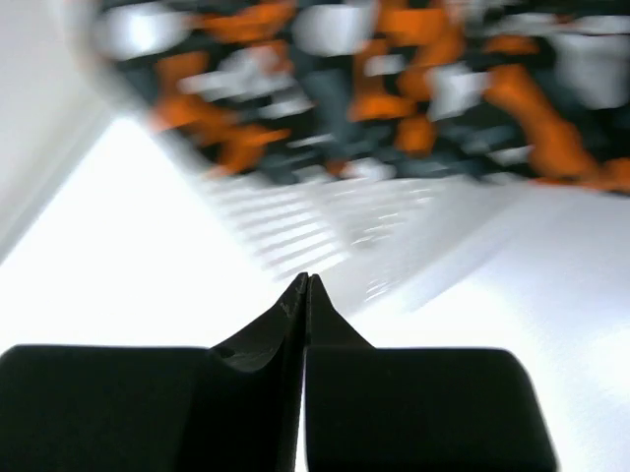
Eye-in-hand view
Operator: The spot at 159,328 closer than the spot at 576,207? Write 1 for yes and 0 for no.
Robot: 0
Operator: Where along the depth axis is the spot at 230,392, counting from the camera (m)? Reply in plain English.
Robot: The distance from the camera to the spot at 230,392 is 0.042 metres.
Operator: Give me the range from the camera to the spot at 215,299. Give it in m. Reply in plain English.
Robot: Along the camera's viewing axis, the spot at 215,299 is 0.359 metres out.
Operator: Next, the distance between the spot at 215,299 and the spot at 159,328. Give it in m. Reply in plain English.
Robot: The vector from the spot at 215,299 to the spot at 159,328 has a length of 0.074 metres.
Operator: Along the viewing direction, how far away is the spot at 432,413 (m)? Reply in plain English.
Robot: Measured from the camera, the spot at 432,413 is 0.029 metres away.
